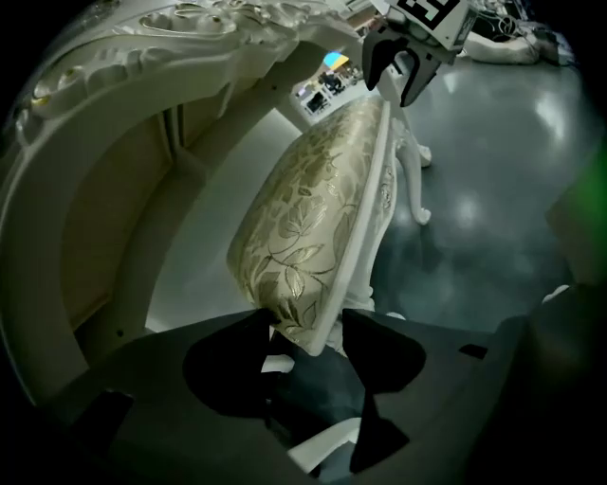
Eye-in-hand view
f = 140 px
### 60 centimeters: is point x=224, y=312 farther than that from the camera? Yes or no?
No

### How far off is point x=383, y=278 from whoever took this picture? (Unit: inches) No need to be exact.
Approx. 16 inches

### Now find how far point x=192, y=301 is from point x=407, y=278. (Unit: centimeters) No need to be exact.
Approx. 65 centimeters

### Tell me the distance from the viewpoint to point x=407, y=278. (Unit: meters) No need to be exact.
Approx. 0.37 meters

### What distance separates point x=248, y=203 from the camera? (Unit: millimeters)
Approx. 464 millimeters

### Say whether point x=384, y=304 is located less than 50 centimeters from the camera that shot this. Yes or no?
Yes

